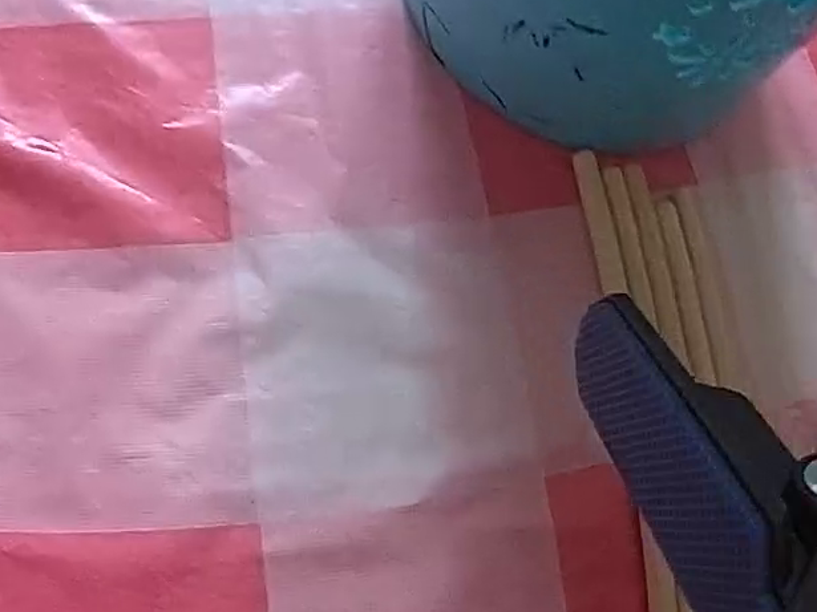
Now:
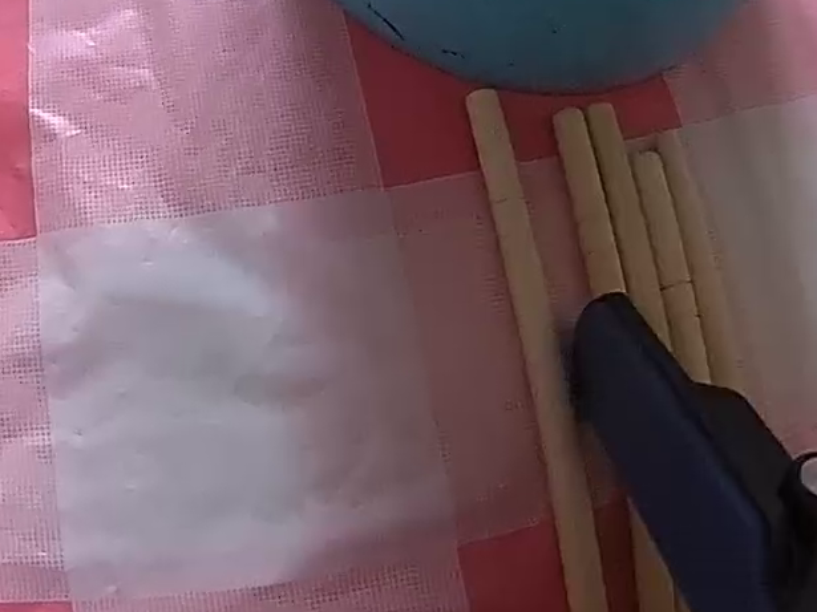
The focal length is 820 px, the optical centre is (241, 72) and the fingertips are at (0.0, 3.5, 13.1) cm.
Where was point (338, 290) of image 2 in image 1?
[458, 288]
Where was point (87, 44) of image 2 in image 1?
[263, 95]
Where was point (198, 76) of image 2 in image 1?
[353, 125]
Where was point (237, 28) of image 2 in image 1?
[381, 91]
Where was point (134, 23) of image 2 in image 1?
[301, 82]
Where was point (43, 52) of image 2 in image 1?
[228, 99]
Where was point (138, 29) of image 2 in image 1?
[305, 87]
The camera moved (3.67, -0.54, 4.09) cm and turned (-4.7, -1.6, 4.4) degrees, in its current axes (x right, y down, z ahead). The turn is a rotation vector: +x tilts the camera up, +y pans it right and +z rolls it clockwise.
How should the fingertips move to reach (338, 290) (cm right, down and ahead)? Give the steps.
In image 1: (458, 288)
Lens distortion: too large to triangulate
Depth ≈ 11.8 cm
Right of the camera = (x - centre x) * depth / focal length = (338 - 241) * 11.8 / 820 = 1.4 cm
Down from the camera = (y - centre y) * depth / focal length = (290 - 72) * 11.8 / 820 = 3.1 cm
From the fingertips = (right, down, depth) - fingertips = (1.4, 3.1, 11.8) - (0.0, 3.5, 13.1) = (1.4, -0.4, -1.3) cm
Would the fingertips close on that exact spot? yes
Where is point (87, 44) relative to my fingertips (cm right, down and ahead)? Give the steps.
In image 1: (263, 95)
Lens distortion: small
With the camera's turn undone = (263, 95) rotated by (4.7, 1.6, -4.4) degrees = (285, 25)
Shift in x = 285 - 87 = 198 px
Pixels from centre = 285 - 241 = 44 px
Depth = (focal length * move right - pixels from centre * move ahead) / shift = (820 * 3.67 - 44 * 4.09) / 198 = (3009.4 - 179.96) / 198 = 2829.44 / 198 = 14.3 cm
Right of the camera = (x - centre x) * depth / focal length = (87 - 241) * 14.3 / 820 = -2.7 cm
Down from the camera = (y - centre y) * depth / focal length = (44 - 72) * 14.3 / 820 = -0.5 cm
From the fingertips = (right, down, depth) - fingertips = (-2.7, -0.5, 14.3) - (0.0, 3.5, 13.1) = (-2.7, -4.0, 1.2) cm
Would the fingertips close on that exact spot? no
